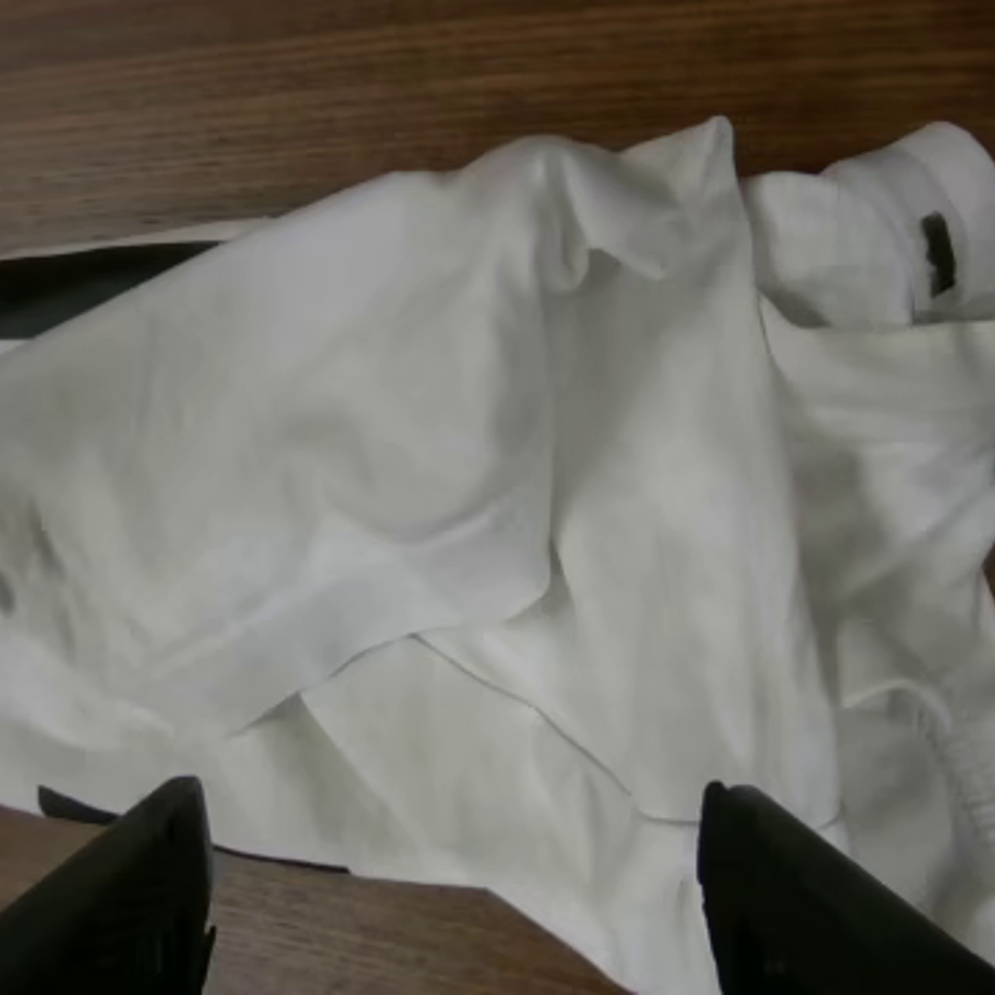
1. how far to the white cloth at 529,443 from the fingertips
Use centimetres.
7.9 cm
